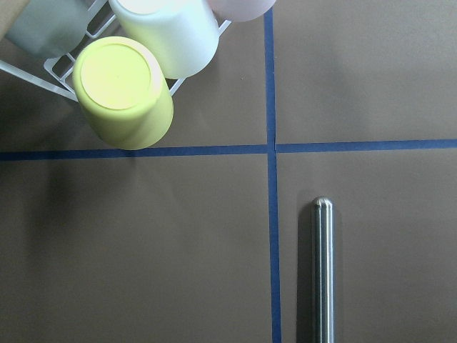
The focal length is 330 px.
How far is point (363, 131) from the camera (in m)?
0.360
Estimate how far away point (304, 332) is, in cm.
36.2
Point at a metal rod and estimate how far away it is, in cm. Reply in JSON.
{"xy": [323, 209], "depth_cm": 34.6}
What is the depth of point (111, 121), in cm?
22.0
